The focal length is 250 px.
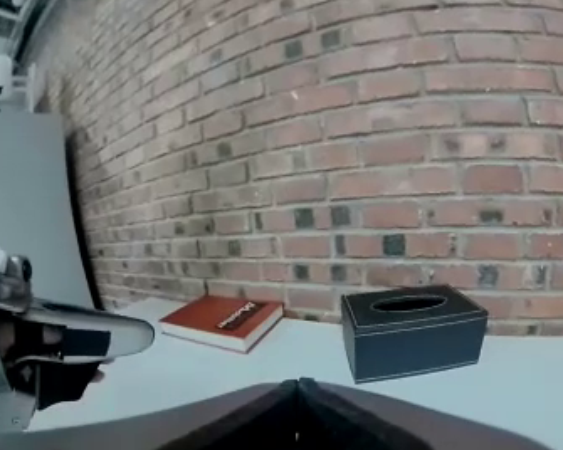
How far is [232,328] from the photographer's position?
0.46 m

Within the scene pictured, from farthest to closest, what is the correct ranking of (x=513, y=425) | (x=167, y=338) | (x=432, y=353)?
(x=167, y=338) → (x=432, y=353) → (x=513, y=425)

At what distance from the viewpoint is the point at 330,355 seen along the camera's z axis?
39.6cm

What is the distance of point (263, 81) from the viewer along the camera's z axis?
0.51m

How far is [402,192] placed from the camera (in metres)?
0.42

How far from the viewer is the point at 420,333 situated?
0.29 metres

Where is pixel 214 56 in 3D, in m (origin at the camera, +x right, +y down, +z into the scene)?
(-0.166, -0.409, 0.559)

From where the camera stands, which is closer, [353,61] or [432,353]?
[432,353]

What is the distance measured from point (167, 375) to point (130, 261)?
1.875 ft

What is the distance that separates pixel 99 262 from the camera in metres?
0.94

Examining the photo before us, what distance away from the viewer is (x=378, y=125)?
0.42 meters

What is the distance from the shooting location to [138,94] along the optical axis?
0.70 metres

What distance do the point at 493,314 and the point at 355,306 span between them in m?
0.28

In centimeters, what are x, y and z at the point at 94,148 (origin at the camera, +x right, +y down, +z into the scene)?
(-70.8, -30.1, 85.2)

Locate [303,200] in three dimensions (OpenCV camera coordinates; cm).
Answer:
(4.4, -5.0, 51.0)

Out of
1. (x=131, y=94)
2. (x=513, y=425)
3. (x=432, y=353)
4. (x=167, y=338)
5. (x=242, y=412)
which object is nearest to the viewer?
(x=242, y=412)

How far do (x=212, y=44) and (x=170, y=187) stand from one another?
14.98 inches

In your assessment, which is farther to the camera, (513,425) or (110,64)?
(110,64)

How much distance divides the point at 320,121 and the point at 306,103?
4.8 centimetres

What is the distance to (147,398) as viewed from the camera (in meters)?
0.32

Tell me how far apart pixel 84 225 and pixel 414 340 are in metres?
1.24

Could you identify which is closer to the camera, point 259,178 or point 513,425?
point 513,425

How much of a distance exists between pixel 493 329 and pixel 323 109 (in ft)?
1.75
